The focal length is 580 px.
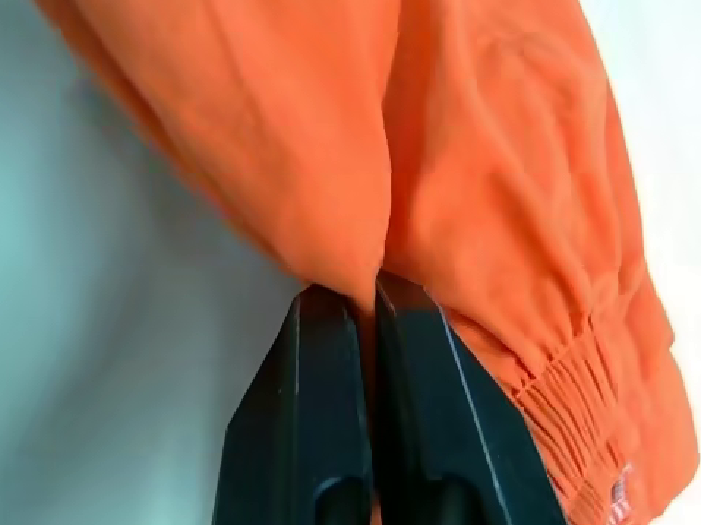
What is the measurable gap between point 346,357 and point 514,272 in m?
0.055

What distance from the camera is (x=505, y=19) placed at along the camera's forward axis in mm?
142

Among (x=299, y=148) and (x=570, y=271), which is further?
(x=570, y=271)

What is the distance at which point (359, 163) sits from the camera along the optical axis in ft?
0.263

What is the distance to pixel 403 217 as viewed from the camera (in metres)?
0.098

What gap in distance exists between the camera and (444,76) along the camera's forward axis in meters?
0.105

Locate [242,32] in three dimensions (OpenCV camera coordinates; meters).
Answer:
(-0.014, -0.030, 0.073)

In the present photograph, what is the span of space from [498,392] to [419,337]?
0.037 feet

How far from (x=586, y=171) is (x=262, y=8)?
0.321 ft

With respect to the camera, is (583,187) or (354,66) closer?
(354,66)

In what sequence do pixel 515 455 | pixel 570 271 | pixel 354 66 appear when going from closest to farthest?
pixel 515 455, pixel 354 66, pixel 570 271

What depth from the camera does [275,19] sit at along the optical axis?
0.078 metres

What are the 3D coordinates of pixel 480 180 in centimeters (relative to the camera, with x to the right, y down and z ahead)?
(2.4, -1.5, 10.7)

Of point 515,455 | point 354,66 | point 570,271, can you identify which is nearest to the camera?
point 515,455

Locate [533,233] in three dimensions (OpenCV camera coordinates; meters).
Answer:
(0.036, -0.006, 0.116)

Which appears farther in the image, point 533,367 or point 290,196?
point 533,367

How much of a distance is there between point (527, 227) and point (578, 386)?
38 millimetres

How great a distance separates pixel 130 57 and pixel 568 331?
9.9 cm

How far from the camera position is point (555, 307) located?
0.121 metres

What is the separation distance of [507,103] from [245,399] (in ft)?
0.292

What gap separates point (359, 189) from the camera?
0.079 meters

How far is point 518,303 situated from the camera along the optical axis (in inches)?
4.47

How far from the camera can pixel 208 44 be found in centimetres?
7.0
